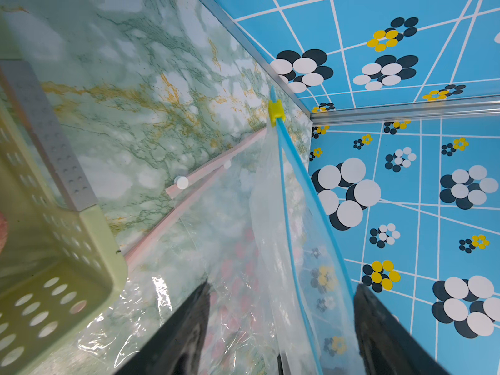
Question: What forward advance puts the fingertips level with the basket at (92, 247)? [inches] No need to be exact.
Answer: 2 inches.

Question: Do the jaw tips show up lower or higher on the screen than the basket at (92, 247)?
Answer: The jaw tips are lower in the image.

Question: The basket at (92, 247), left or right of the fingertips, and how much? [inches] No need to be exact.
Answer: Best guess: 5 inches to the left.

